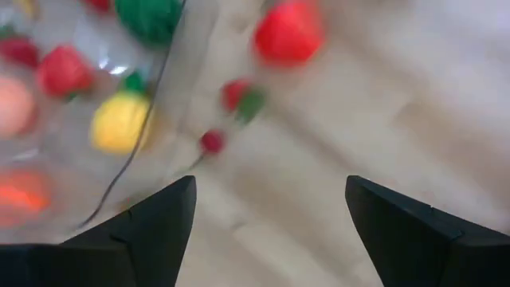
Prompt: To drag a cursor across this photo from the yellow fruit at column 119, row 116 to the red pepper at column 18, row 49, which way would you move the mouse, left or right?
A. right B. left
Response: B

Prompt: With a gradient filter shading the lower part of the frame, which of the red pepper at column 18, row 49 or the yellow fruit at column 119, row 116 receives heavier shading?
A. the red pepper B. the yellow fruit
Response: B

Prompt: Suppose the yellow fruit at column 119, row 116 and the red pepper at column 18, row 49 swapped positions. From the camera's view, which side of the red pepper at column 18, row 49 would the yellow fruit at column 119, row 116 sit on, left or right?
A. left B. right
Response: A

